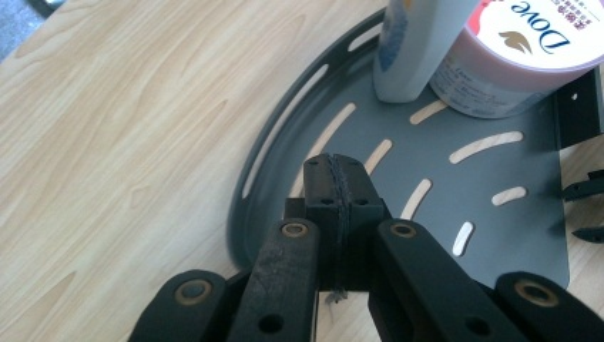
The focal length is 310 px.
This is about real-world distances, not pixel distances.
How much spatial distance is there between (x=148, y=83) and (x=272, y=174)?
136 millimetres

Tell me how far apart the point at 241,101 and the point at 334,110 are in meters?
0.075

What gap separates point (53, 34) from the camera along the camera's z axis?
28.0 cm

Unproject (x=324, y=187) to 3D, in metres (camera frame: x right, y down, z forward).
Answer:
(0.008, 0.005, 0.100)

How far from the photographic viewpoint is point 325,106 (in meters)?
0.241

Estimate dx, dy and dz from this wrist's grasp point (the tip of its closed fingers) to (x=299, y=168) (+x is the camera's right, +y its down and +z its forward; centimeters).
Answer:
(-1.1, -0.8, 12.1)

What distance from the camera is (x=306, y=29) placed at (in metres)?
0.258

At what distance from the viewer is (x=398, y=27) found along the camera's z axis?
16.0cm

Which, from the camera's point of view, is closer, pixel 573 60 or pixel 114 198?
pixel 573 60

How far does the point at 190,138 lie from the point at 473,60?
0.671ft

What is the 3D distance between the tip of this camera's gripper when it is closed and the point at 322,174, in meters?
0.009

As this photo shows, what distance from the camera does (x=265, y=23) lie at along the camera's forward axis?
263 mm

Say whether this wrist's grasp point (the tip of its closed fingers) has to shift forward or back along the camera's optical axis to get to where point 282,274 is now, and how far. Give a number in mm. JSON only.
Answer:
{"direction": "back", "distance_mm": 51}

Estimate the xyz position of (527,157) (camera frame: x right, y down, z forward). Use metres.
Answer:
(0.164, -0.009, 0.221)

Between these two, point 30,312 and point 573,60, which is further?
point 30,312

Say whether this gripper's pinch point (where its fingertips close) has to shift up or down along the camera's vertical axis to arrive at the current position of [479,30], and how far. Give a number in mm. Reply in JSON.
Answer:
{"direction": "up", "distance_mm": 83}

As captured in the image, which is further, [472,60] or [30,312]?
[30,312]

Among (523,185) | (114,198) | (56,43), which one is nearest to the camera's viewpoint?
(523,185)

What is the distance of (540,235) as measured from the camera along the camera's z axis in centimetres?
21.0

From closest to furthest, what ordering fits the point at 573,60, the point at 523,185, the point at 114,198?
the point at 573,60, the point at 523,185, the point at 114,198

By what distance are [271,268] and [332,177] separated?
58mm

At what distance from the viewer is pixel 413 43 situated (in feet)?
0.512

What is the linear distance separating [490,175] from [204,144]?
216 mm

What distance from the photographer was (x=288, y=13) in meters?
0.262

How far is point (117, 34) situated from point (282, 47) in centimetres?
15.1

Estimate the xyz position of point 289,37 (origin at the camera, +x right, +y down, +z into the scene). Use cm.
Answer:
(-0.9, -11.1, 25.8)

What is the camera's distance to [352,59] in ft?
0.793
